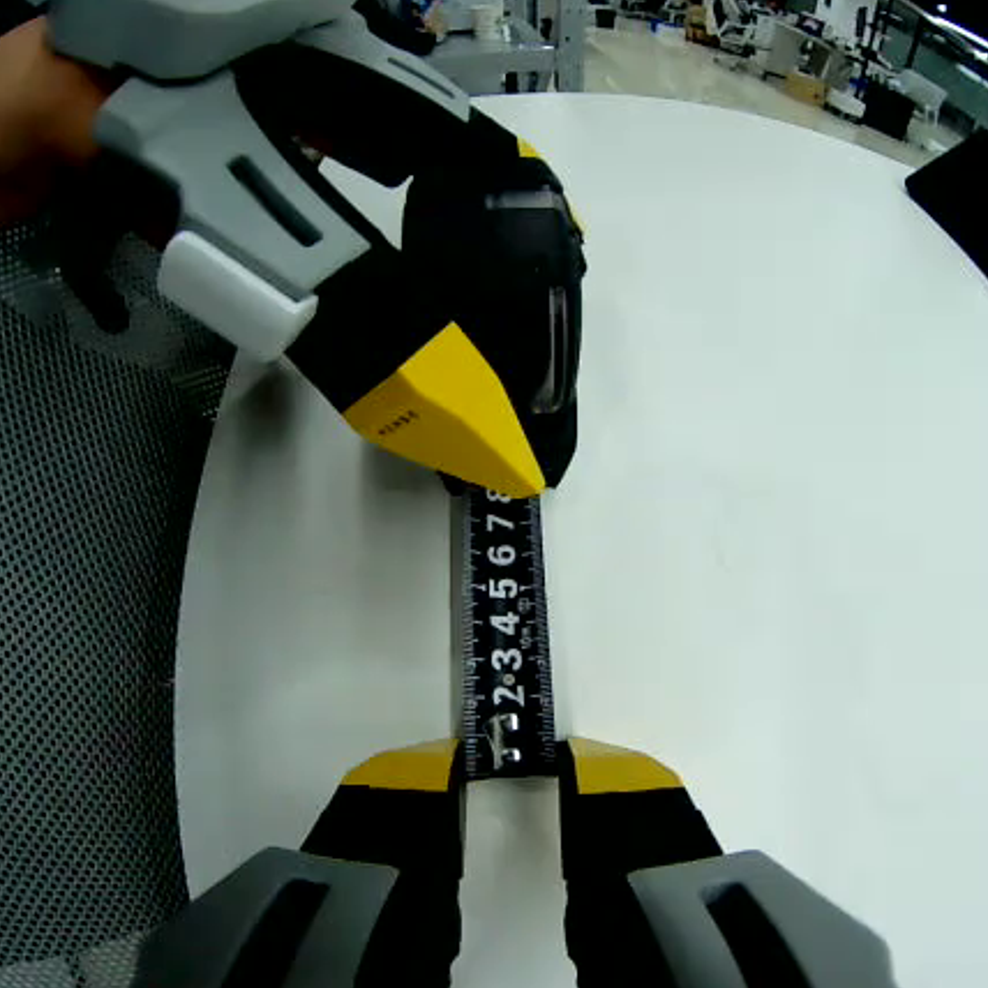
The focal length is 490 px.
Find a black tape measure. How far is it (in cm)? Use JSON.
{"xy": [509, 728], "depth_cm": 11.5}
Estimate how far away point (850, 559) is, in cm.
14.1
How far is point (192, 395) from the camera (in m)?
0.190
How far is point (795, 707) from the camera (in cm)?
12.3
